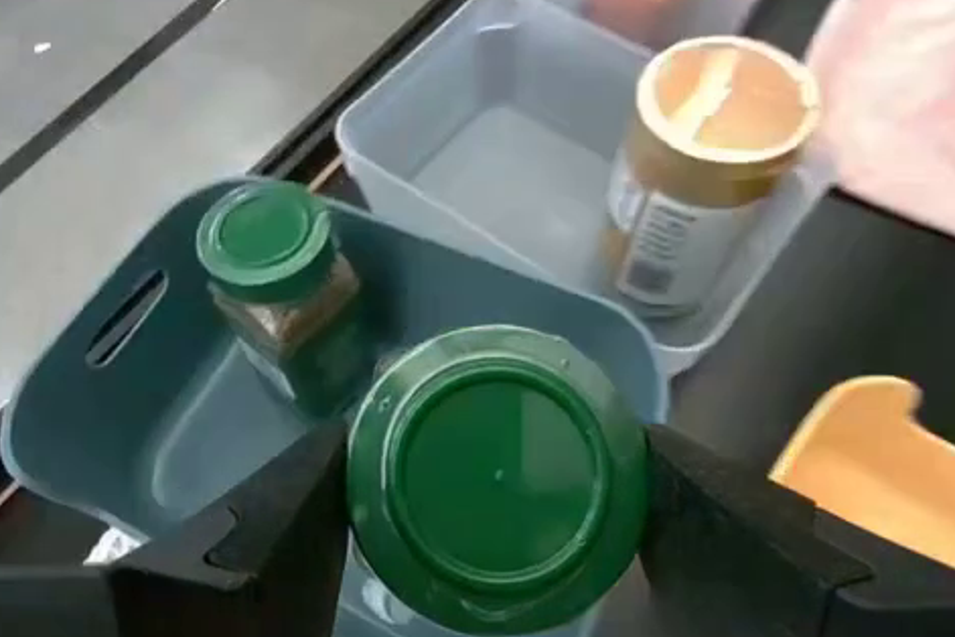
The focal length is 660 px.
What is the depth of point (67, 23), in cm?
176.1
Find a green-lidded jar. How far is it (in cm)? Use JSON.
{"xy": [282, 280], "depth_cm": 21.1}
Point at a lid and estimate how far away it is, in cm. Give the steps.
Pixel: (499, 439)
Endpoints: (497, 325), (497, 633)
Span in the image = 633 − 325 = 308 px
True span ≈ 4.4 cm
Distance from the camera = focal length × true span / span in the image = 660 × 4.4 / 308 = 9.4 cm
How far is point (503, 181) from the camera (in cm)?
35.4
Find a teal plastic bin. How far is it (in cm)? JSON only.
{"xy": [149, 418], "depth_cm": 29.1}
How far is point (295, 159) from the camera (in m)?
0.35
